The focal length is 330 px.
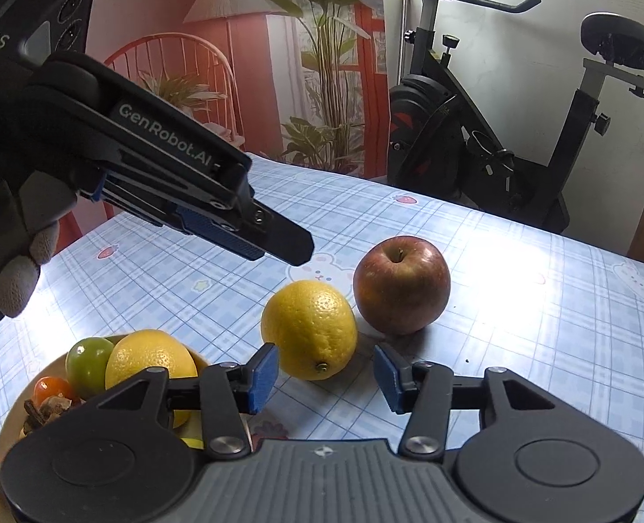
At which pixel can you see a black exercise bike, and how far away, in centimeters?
(535, 185), 73.9 centimeters

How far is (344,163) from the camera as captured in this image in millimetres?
1047

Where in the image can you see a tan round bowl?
(4,441)

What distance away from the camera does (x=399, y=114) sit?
1.089 m

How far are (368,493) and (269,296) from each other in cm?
22.5

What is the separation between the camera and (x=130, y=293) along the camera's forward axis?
28.2cm

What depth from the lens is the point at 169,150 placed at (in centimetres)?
9.0

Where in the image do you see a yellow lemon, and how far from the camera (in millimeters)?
(310, 330), 165 millimeters

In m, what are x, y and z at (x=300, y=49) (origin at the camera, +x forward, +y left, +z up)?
(0.796, 0.062, 0.597)

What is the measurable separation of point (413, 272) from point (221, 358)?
13.9cm

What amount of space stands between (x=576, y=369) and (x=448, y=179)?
0.962m

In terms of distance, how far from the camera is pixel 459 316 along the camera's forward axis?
0.224 meters

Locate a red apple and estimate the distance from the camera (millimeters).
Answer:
[402,285], 185 millimeters

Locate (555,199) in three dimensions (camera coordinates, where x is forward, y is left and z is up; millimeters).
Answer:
(704, -614, 167)

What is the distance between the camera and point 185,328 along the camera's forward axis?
0.240 meters

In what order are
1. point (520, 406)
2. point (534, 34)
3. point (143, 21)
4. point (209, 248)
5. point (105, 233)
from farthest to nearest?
point (534, 34) → point (143, 21) → point (105, 233) → point (209, 248) → point (520, 406)

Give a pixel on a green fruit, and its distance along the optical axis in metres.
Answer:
(89, 359), 0.159 metres

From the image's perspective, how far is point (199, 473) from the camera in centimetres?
4.7

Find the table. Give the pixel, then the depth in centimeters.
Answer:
(549, 330), 19.9 centimeters

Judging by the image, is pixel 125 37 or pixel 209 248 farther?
pixel 125 37

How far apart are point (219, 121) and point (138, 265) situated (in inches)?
24.75

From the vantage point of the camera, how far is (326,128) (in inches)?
37.77

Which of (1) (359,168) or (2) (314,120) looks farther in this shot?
(1) (359,168)
